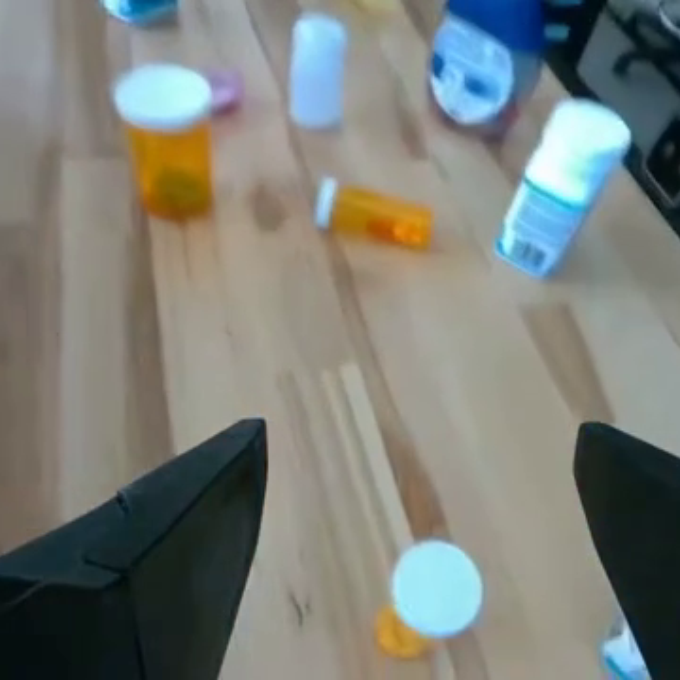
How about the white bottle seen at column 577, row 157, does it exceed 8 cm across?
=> Nope.
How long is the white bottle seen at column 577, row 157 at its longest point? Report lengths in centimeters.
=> About 9.1 cm.
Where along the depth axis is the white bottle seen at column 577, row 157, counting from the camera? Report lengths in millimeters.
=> About 288 mm.
